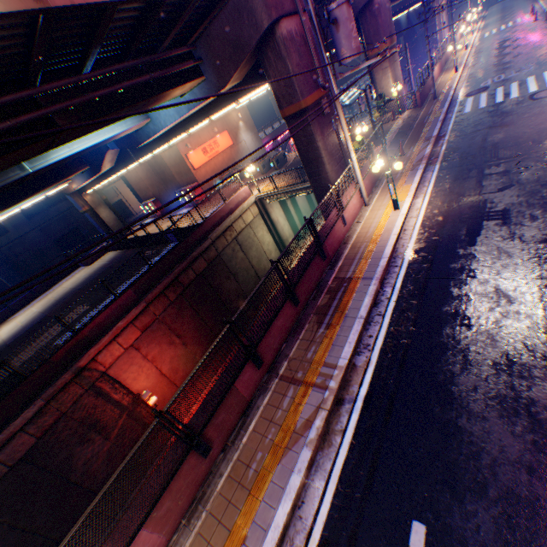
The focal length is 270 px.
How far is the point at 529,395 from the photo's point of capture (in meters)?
4.99

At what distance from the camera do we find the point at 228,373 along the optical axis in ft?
21.2

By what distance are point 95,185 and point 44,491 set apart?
26.3 metres

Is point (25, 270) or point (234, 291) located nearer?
point (234, 291)

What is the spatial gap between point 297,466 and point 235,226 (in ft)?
57.0

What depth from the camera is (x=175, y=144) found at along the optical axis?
26.0 metres

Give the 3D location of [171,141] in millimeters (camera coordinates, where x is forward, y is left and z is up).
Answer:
(19266, 7195, 9302)

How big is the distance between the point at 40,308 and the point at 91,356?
1677cm

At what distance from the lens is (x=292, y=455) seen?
5773mm

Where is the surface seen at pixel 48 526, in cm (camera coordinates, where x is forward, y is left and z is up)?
(1234, 1016, -1140)

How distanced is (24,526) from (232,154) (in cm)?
3199

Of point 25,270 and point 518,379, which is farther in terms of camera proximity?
point 25,270

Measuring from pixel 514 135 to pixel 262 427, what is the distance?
52.6 feet

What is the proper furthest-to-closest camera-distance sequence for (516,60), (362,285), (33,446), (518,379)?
1. (516,60)
2. (33,446)
3. (362,285)
4. (518,379)

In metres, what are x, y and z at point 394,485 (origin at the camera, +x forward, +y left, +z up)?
(4.86, -2.15, -3.76)

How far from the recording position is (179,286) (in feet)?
56.8

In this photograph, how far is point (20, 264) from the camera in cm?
3772

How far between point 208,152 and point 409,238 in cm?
2489

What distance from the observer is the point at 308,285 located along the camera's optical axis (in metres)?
9.44

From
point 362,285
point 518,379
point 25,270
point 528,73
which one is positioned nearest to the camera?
point 518,379

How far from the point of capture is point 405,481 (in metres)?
4.82

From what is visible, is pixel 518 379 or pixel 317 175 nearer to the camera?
pixel 518 379

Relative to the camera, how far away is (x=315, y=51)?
41.2ft
